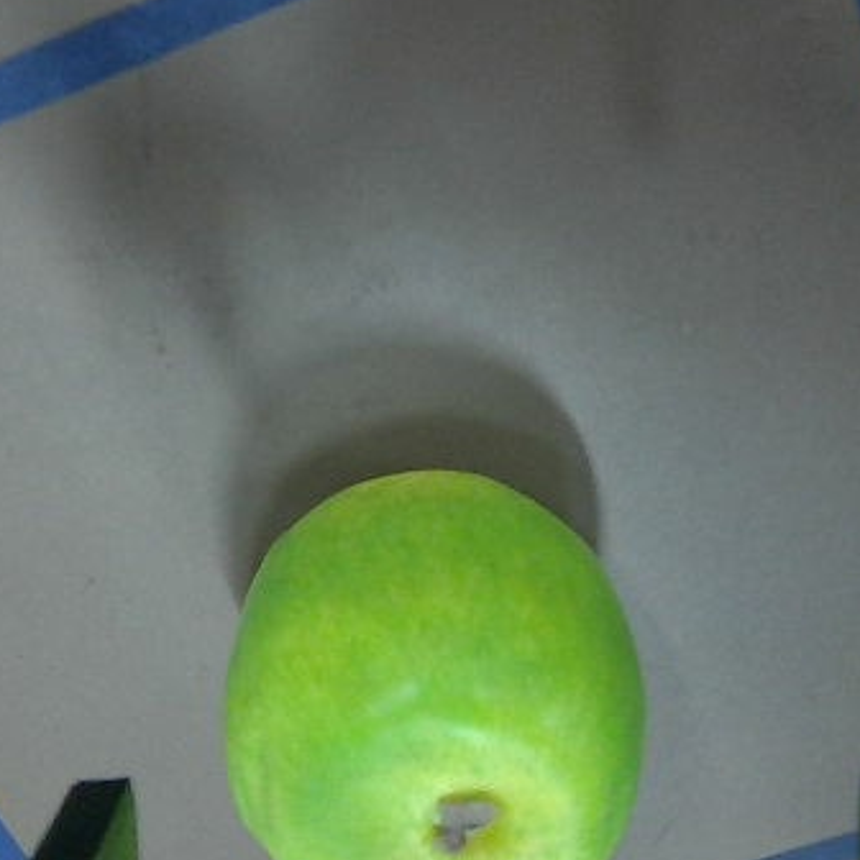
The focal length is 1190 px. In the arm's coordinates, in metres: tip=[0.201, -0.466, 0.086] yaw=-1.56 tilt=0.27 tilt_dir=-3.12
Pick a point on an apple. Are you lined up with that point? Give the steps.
Apple: pixel (433, 676)
Going straight down, the gripper lands at: (474, 644)
Offset right in the picture ≈ -0.006 m
Offset up in the picture ≈ -0.005 m
Picture right, in the arm's axes = (cos(yaw), sin(yaw)) = (cos(-1.56), sin(-1.56)) = (0.011, -1.000)
Picture up, in the arm's axes = (-sin(yaw), cos(yaw)) = (1.000, 0.011)
Move = offset right · picture right + offset up · picture up = -0.006 · (0.011, -1.000) + (-0.005) · (1.000, 0.011) = (-0.005, 0.006) m
Target = tip + move = (0.201, -0.466) + (-0.005, 0.006) = (0.196, -0.460) m
Length of the move = √((-0.005)² + 0.006²) = 0.008 m
Lined up (within 0.02 m)? 0.008 < 0.02, so yes
